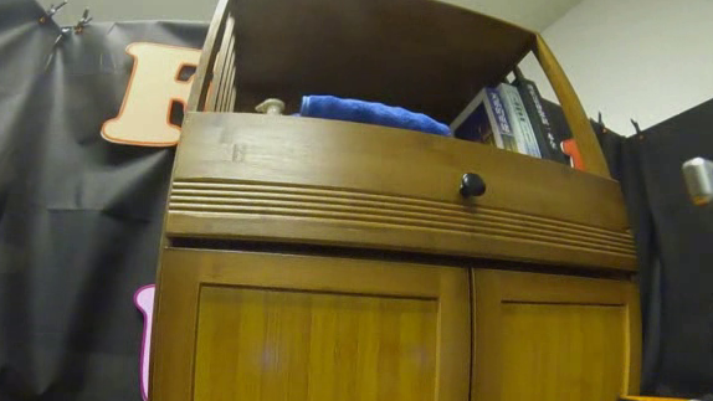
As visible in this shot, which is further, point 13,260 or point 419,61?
point 419,61

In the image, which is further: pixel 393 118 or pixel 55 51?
pixel 55 51

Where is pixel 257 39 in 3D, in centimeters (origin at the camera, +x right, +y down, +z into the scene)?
(-16.8, -36.4, 69.7)

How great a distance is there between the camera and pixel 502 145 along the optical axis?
1.981 feet

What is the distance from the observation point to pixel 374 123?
0.424 metres

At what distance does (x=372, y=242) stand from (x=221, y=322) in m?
0.142

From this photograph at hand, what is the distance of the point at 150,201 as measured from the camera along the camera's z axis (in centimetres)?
64.6

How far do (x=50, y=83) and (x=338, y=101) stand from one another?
658 millimetres

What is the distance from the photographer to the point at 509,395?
0.303 m

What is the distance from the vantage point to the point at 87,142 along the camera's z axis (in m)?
0.635

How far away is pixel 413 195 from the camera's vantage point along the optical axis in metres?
0.366

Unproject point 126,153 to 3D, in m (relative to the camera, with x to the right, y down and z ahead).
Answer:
(-0.424, -0.124, 0.661)

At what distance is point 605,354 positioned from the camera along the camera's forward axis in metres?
0.354

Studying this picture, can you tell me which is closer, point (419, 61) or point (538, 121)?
point (538, 121)

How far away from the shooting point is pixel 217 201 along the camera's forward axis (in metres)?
0.313

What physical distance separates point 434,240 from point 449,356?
11.5 centimetres

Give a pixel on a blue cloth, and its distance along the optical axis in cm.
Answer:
(375, 112), 43.5 cm

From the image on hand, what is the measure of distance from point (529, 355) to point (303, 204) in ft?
0.861
